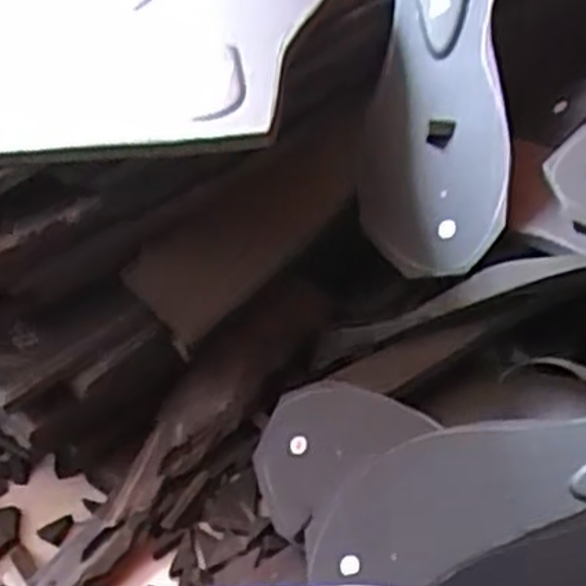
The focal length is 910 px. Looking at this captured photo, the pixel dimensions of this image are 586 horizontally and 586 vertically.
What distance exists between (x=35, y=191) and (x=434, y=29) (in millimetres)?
263

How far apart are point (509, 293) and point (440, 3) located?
0.196 meters

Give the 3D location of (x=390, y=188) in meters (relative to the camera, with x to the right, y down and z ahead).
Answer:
(0.062, -0.065, 0.582)

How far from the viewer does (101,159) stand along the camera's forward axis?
53.1cm

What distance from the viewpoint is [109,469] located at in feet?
2.040

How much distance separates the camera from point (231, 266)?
0.605 metres

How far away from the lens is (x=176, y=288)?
597mm

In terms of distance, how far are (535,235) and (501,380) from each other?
8.9cm

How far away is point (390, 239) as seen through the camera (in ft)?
1.907

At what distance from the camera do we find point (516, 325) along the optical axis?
537 mm

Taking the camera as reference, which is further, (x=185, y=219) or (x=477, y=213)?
(x=185, y=219)

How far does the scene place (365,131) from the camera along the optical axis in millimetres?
585

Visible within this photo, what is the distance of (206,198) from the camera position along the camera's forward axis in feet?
1.945

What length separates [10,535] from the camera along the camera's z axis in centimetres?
59.7

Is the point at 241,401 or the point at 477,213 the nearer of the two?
the point at 477,213

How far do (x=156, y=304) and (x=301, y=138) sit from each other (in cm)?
14.1

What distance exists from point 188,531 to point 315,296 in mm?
172

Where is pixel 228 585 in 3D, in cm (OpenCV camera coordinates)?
(-3.7, 16.8, 51.4)

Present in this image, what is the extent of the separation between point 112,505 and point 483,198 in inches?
11.62

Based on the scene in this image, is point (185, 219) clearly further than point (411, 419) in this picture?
Yes

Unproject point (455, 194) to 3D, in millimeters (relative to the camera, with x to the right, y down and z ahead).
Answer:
(98, -59, 550)
